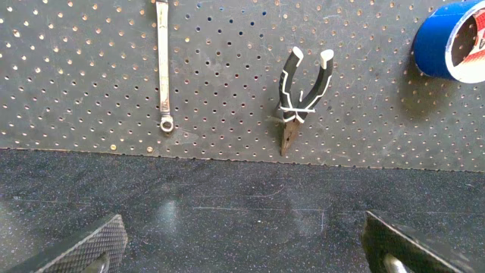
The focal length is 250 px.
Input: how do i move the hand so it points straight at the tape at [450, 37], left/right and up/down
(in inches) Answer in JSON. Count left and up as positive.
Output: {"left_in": -9.0, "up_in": 2.0}
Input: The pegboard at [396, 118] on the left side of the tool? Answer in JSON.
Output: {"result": false}
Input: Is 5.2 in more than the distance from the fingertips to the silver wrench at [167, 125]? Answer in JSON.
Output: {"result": false}
